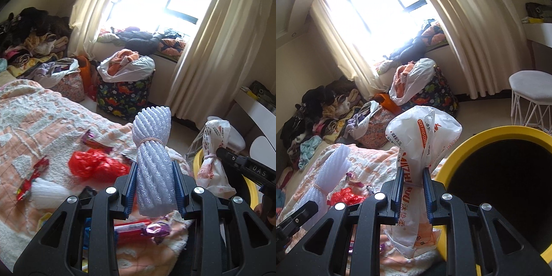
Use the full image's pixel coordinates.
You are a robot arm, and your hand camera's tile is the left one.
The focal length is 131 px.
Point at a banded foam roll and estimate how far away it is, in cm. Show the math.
Location: (152, 161)
Endpoints: (137, 163), (171, 160)
Span in pixels = sqrt((171 - 137)^2 + (163 - 160)^2) = 34 px
True span: about 3.1 cm
Distance = focal length * true span / span in pixels = 131 * 3.1 / 34 = 11.9 cm
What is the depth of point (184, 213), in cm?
6.4
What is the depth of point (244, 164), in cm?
14.7
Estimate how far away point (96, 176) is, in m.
0.195
